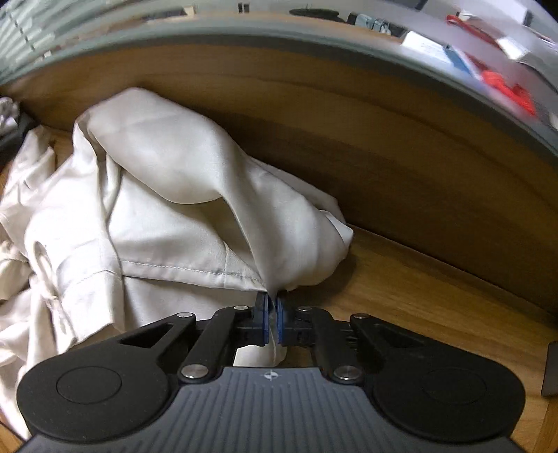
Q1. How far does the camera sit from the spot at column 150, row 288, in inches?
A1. 5.6 inches

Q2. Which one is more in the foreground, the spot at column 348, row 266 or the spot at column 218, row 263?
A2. The spot at column 218, row 263

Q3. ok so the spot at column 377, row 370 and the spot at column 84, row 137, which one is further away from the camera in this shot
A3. The spot at column 84, row 137

